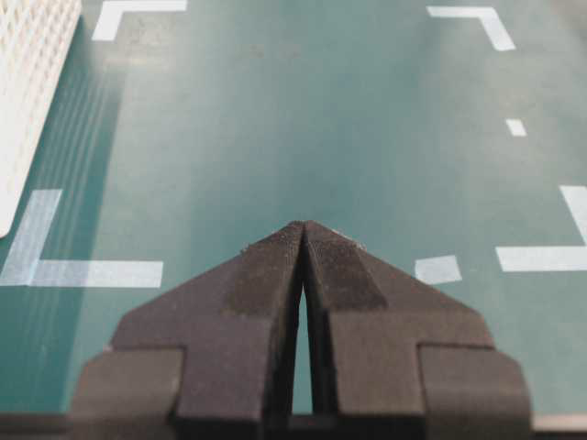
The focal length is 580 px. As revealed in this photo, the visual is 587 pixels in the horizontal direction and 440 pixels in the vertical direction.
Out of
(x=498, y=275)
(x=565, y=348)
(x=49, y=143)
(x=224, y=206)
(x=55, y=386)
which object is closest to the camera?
(x=55, y=386)

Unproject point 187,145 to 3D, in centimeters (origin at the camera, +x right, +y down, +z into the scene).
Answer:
(-6.3, -4.7, 38.8)

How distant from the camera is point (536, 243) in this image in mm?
346

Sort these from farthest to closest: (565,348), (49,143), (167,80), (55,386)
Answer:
1. (167,80)
2. (49,143)
3. (565,348)
4. (55,386)

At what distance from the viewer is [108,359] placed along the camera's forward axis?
7.4 cm

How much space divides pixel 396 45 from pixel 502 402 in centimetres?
44.7

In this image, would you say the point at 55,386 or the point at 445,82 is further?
the point at 445,82

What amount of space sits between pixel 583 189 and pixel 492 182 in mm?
61

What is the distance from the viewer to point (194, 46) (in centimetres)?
46.5

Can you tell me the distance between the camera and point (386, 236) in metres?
0.344

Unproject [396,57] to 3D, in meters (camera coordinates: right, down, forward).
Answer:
(0.091, -0.128, 0.469)

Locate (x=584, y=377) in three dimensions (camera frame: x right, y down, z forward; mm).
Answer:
(151, 81, 290)

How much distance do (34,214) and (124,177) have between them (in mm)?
57

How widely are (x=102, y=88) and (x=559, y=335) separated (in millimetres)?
339

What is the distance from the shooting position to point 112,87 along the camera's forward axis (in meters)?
0.425

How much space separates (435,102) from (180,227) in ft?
0.706

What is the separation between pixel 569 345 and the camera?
302 millimetres

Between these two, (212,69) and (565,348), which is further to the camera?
(212,69)

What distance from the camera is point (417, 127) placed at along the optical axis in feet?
1.350

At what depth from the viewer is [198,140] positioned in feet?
1.284

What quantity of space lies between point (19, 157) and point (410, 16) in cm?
34.6

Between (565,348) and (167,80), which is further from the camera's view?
(167,80)

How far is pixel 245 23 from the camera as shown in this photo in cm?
49.1
